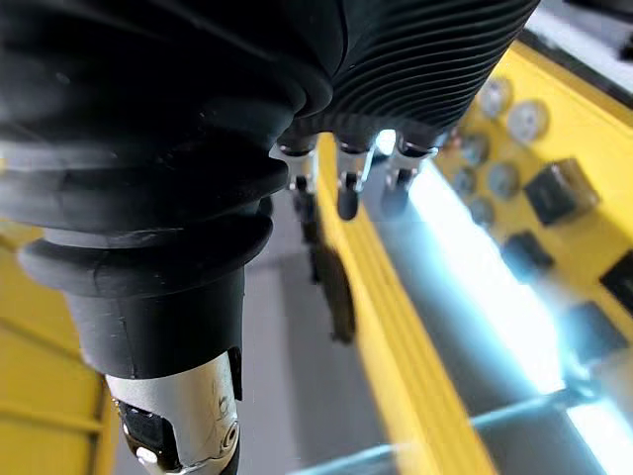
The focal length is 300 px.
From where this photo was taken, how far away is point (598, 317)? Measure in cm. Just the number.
60.1
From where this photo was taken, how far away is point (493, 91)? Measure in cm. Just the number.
71.5
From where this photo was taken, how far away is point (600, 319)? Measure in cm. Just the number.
59.7
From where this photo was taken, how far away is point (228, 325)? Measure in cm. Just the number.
7.7
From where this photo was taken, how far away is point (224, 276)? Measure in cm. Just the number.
6.6
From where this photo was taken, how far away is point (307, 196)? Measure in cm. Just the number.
17.2
